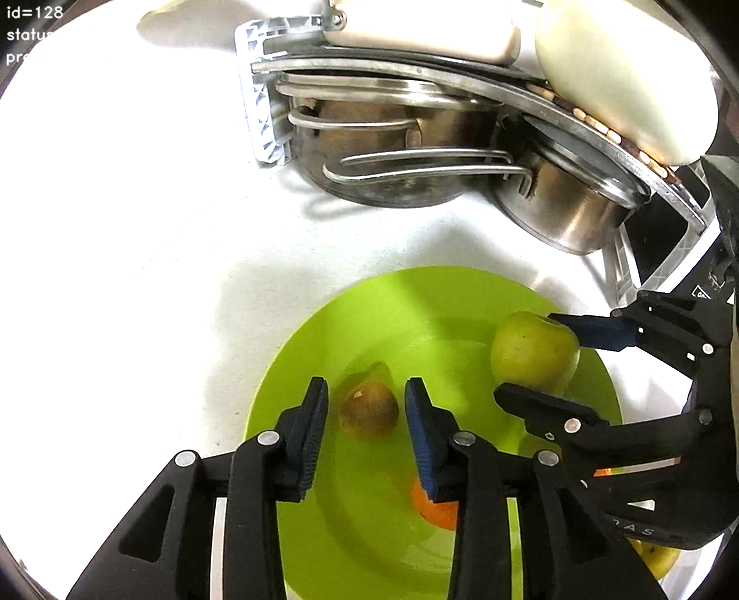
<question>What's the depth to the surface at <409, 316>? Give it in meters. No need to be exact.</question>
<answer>around 0.16 m</answer>
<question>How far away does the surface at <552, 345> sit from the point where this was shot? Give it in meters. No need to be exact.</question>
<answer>around 0.11 m</answer>
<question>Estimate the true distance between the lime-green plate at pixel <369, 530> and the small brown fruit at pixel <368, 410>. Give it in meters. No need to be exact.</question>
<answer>around 0.07 m</answer>
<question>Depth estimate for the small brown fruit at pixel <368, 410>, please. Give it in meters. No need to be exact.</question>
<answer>around 0.11 m</answer>
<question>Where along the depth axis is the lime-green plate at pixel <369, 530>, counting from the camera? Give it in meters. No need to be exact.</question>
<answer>around 0.11 m</answer>
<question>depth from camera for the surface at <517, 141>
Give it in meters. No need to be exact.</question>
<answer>around 0.18 m</answer>
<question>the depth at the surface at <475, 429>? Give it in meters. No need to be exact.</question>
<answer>around 0.14 m</answer>
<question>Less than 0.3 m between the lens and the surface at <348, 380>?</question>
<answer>yep</answer>
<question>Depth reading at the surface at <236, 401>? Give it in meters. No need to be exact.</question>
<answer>around 0.15 m</answer>
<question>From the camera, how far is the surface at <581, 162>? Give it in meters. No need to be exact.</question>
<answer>around 0.15 m</answer>
